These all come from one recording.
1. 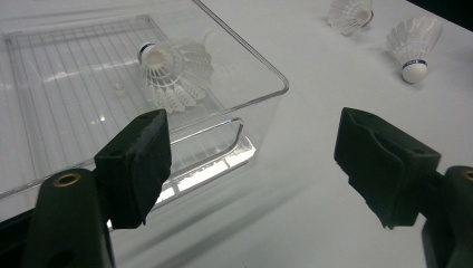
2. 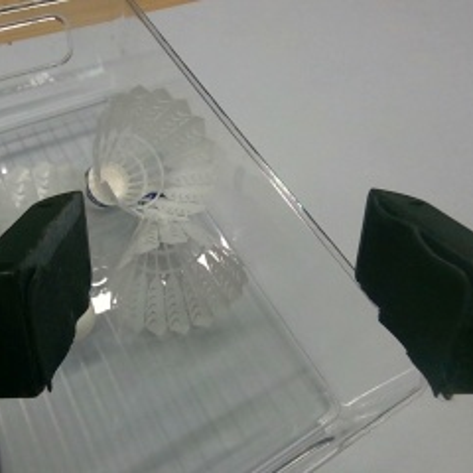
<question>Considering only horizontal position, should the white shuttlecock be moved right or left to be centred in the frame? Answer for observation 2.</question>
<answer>right</answer>
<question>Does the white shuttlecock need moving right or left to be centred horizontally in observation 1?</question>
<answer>left</answer>
